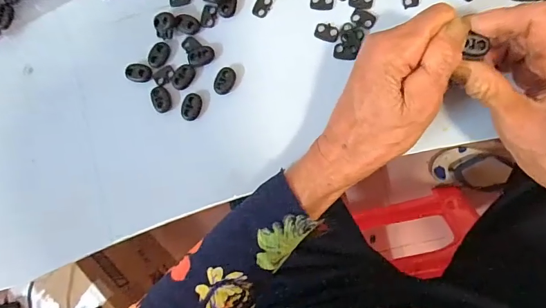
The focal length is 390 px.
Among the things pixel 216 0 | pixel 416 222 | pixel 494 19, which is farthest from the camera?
pixel 416 222

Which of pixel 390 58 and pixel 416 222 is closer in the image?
pixel 390 58

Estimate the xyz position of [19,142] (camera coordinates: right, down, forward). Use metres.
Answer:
(-0.301, -0.015, 0.498)

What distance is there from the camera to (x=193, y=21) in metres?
0.324

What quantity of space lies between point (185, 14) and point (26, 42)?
0.478ft

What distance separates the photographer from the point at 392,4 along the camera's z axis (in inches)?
11.44

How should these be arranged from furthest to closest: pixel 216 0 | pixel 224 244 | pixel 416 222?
pixel 416 222, pixel 216 0, pixel 224 244

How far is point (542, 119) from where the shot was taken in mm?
213

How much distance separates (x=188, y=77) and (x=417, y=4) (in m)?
0.189

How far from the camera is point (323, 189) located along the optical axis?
25.8 centimetres

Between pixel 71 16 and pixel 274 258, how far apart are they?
0.266 meters

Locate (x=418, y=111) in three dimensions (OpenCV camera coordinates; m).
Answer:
(0.086, -0.025, 0.223)

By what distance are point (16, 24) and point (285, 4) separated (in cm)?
23.3

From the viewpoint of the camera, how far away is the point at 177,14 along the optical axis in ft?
1.058

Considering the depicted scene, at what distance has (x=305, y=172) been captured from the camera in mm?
262

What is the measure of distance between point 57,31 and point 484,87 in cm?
34.0

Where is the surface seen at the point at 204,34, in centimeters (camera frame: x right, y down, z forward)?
(-5.4, -9.8, 32.5)

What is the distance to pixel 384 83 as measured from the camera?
225mm

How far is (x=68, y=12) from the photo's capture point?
348 mm

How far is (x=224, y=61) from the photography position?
32.2 centimetres

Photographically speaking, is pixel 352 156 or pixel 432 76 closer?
pixel 432 76

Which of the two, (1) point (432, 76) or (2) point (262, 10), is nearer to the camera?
(1) point (432, 76)

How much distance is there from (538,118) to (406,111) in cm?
7.5
